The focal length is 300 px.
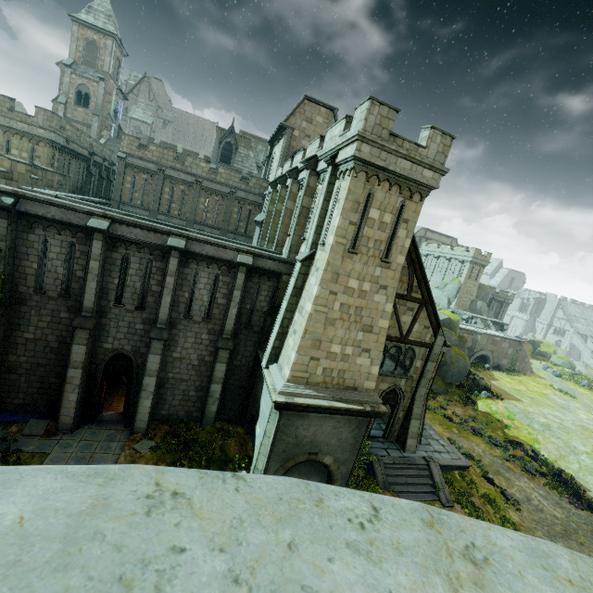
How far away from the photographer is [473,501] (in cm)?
1661

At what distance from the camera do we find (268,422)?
12391 millimetres

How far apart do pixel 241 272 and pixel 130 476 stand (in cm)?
1415

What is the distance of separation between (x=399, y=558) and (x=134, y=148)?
104ft

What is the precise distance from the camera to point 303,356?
1244 centimetres

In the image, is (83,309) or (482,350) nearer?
(83,309)

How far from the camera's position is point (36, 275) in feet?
43.3

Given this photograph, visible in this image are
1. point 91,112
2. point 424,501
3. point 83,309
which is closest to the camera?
point 83,309

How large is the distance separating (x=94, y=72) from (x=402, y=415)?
2226 inches

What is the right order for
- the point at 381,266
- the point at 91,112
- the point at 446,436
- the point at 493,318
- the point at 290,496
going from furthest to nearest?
1. the point at 493,318
2. the point at 91,112
3. the point at 446,436
4. the point at 381,266
5. the point at 290,496

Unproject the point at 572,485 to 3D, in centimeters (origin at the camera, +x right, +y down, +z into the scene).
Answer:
(1912, 1314, 2056)

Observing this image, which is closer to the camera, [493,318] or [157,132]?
[493,318]

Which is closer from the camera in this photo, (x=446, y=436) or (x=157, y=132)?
(x=446, y=436)

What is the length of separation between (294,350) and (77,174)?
101 feet

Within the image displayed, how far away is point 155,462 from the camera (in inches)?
527

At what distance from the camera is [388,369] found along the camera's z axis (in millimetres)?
18812

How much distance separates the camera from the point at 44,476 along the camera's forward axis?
1.12m

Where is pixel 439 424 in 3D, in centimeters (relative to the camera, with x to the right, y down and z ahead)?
(1189, 1066, 2462)

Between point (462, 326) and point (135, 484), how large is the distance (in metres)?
48.8

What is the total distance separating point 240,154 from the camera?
1791 inches

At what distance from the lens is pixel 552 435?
26859mm

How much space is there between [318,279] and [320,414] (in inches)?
229

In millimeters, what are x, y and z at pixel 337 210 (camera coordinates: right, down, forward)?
(1665, -3462, 11977)
